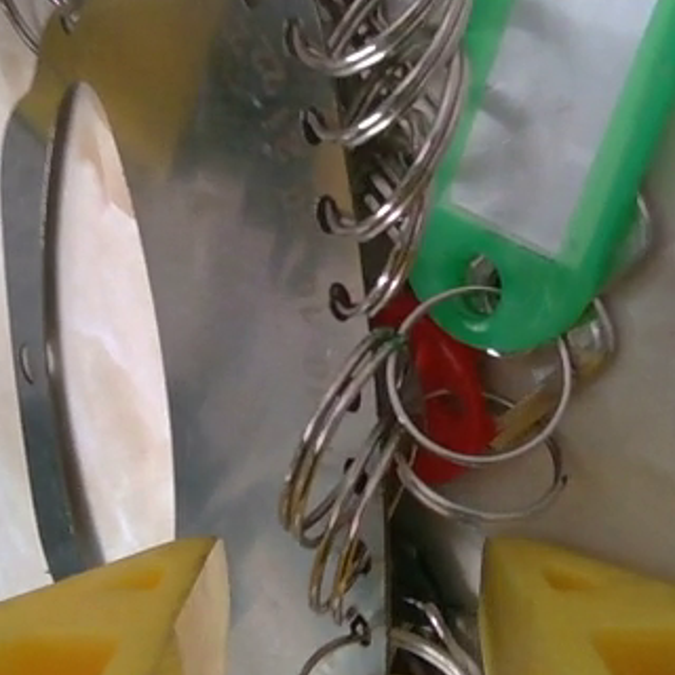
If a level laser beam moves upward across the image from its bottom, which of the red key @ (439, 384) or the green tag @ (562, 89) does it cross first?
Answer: The red key
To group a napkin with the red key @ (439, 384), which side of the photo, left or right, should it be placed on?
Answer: Right
